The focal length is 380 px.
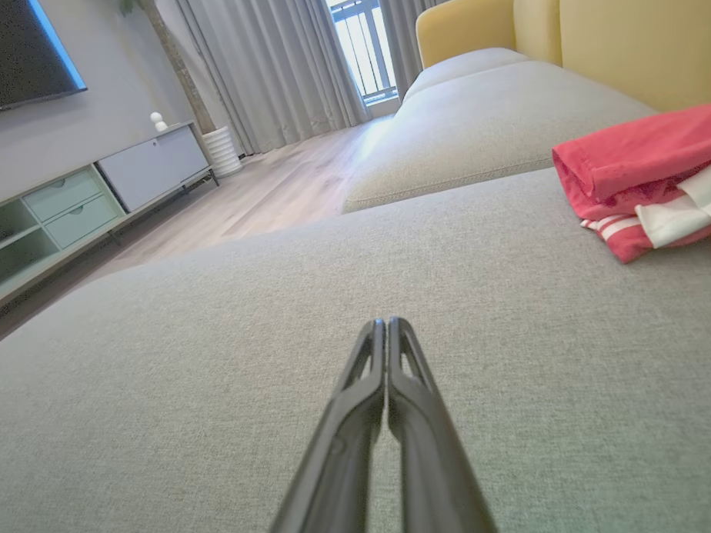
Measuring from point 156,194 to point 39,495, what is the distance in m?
2.619

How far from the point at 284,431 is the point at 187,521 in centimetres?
6.0

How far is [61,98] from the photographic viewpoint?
2398 millimetres

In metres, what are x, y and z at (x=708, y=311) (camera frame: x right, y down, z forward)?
(0.175, 0.021, 0.171)

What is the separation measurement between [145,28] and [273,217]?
7.821ft

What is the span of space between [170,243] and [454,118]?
178.7 centimetres

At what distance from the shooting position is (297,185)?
2347 mm

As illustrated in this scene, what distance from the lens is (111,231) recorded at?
2333 millimetres

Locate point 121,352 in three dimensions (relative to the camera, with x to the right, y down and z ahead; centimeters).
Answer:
(-20.0, 7.4, 33.0)

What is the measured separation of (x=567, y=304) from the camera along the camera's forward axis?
0.203 m

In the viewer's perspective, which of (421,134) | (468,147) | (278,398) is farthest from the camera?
(421,134)

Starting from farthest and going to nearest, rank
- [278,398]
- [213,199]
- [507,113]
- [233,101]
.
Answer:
[233,101] > [213,199] > [507,113] > [278,398]

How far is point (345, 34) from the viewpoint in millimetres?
3514

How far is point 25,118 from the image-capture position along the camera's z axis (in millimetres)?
2232

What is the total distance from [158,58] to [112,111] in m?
0.779

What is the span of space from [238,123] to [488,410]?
4.253 metres

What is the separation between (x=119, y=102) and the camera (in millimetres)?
2839

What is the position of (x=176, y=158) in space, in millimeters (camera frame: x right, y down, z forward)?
(-1230, -739, 2767)

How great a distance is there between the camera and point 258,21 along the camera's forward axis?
3508 mm

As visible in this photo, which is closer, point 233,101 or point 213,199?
point 213,199

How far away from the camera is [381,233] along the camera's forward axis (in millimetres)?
360

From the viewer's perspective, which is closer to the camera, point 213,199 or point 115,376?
point 115,376
